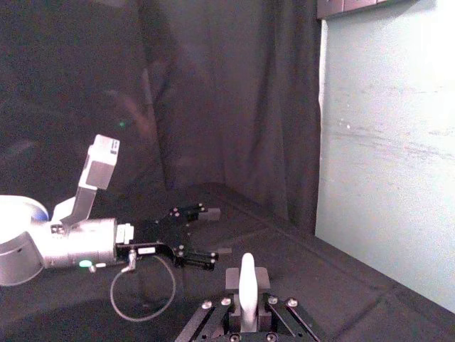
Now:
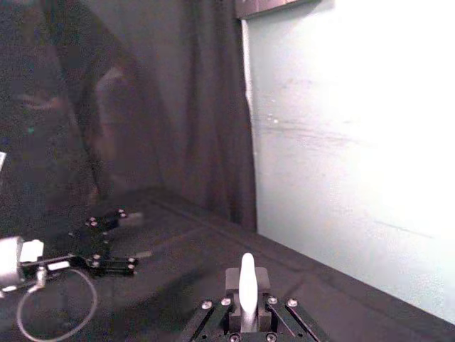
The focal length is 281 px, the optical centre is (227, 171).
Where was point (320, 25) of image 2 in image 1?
[413, 27]
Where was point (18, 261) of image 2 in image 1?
[115, 241]
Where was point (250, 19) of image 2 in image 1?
[332, 19]
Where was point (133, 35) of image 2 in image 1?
[212, 35]
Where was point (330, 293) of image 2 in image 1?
[413, 318]
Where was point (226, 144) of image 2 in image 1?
[291, 147]
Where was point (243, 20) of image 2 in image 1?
[323, 20]
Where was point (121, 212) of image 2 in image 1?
[200, 206]
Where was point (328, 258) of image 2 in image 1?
[393, 277]
